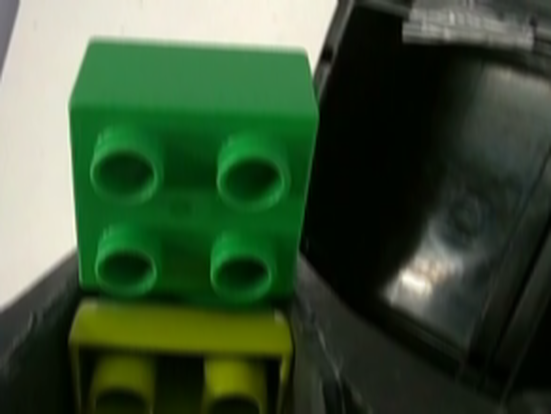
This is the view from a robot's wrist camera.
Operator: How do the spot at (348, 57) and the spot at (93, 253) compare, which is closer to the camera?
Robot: the spot at (93, 253)
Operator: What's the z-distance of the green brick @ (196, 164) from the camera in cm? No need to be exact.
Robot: about 10 centimeters
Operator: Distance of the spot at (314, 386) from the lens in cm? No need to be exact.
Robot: about 9 centimeters
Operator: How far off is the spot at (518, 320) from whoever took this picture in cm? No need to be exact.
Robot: about 27 centimeters
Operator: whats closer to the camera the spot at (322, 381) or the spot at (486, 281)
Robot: the spot at (322, 381)
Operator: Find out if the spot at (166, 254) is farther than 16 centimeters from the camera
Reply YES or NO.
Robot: NO
